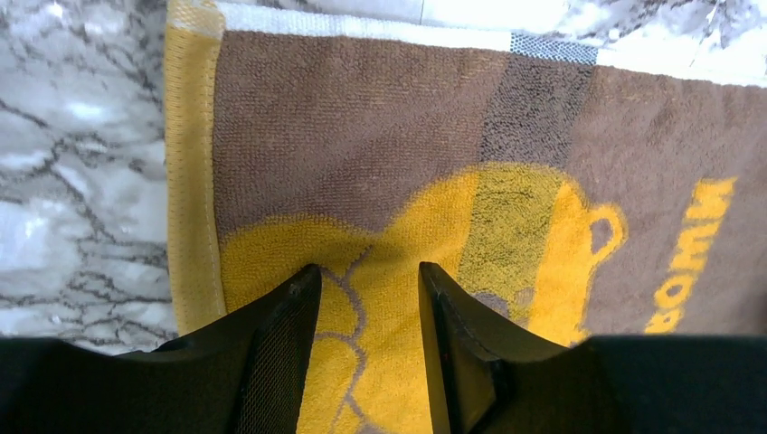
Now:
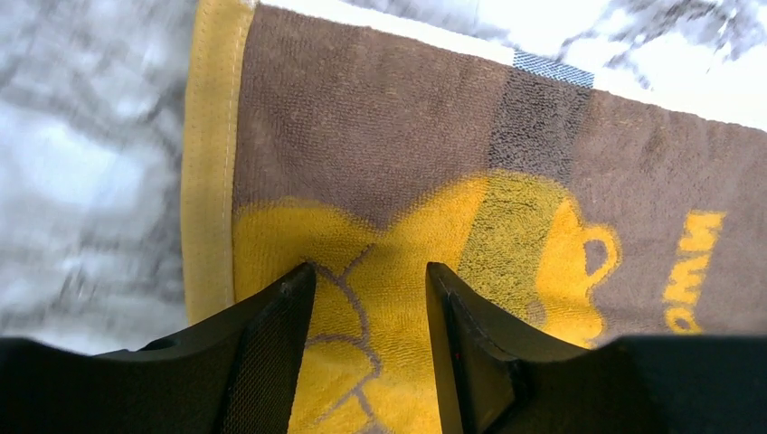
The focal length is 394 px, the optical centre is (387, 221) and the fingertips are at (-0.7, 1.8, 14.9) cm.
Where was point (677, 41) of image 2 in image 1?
[660, 31]
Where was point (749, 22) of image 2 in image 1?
[742, 4]
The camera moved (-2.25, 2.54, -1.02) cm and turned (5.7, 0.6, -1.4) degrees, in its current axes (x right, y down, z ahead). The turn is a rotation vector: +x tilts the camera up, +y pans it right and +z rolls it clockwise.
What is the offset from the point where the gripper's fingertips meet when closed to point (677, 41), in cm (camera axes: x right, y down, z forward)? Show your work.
Same point in image 1: (660, 31)
Lens distortion: small
Corrected for the turn = (660, 31) rotated by (-5.7, -0.6, 1.4) degrees = (647, 85)
Shift in y = 85 - 41 = 44 px
Pixels from centre = 85 - 221 = -136 px
Depth = (focal length · move down - pixels from centre · move ahead) / shift = (394 · 2.54 - (-136) · (-1.02)) / 44 = (1000.76 - 138.72) / 44 = 862.04 / 44 = 19.6 cm
Right of the camera ≈ 14.7 cm
Down from the camera ≈ -9.1 cm
Offset = (right, down, depth) - fingertips = (14.7, -9.1, 19.6) - (-0.7, 1.8, 14.9) = (15.4, -10.9, 4.7) cm
Would the fingertips close on that exact spot? no
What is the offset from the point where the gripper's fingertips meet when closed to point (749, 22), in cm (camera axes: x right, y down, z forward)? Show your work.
Same point in image 1: (742, 4)
Lens distortion: small
Corrected for the turn = (742, 4) rotated by (-5.7, -0.6, 1.4) degrees = (723, 62)
Shift in y = 62 - 22 = 40 px
Pixels from centre = 62 - 221 = -159 px
Depth = (focal length · move down - pixels from centre · move ahead) / shift = (394 · 2.54 - (-159) · (-1.02)) / 40 = (1000.76 - 162.18) / 40 = 838.58 / 40 = 21.0 cm
Right of the camera ≈ 19.5 cm
Down from the camera ≈ -10.8 cm
Offset = (right, down, depth) - fingertips = (19.5, -10.8, 21.0) - (-0.7, 1.8, 14.9) = (20.2, -12.6, 6.1) cm
Would the fingertips close on that exact spot? no
